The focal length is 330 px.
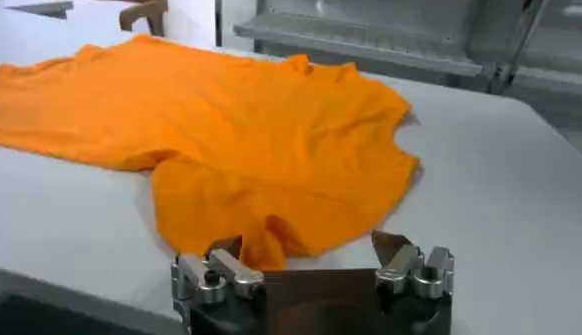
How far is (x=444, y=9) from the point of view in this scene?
1366 millimetres

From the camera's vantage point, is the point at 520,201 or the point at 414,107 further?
the point at 414,107

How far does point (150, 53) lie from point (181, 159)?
39.6 cm

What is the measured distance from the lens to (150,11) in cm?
149.2

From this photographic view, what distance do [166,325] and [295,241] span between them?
10.3 cm

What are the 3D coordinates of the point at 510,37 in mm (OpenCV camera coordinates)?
(665, -393, 973)

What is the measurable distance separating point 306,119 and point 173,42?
42.0 centimetres

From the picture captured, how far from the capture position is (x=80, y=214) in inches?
10.34

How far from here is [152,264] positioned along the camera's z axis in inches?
8.98

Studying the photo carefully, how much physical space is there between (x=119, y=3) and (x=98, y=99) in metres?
1.892

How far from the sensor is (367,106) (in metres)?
0.505

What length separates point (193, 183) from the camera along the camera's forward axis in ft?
0.969

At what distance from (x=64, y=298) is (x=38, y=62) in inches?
18.86

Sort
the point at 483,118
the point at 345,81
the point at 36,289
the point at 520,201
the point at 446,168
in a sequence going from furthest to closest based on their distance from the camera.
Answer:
1. the point at 345,81
2. the point at 483,118
3. the point at 446,168
4. the point at 520,201
5. the point at 36,289

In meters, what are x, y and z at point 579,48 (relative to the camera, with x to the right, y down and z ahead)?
(1.131, -0.466, 1.250)

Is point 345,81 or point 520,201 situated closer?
point 520,201

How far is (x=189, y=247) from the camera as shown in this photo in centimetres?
24.1

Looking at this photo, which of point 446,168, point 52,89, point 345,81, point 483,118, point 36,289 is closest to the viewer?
point 36,289

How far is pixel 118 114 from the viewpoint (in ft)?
1.325

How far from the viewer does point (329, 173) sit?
34.1cm

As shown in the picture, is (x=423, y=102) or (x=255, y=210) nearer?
(x=255, y=210)

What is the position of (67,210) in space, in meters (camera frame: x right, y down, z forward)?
(-0.178, 0.035, 0.266)

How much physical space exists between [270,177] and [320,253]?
0.328 feet
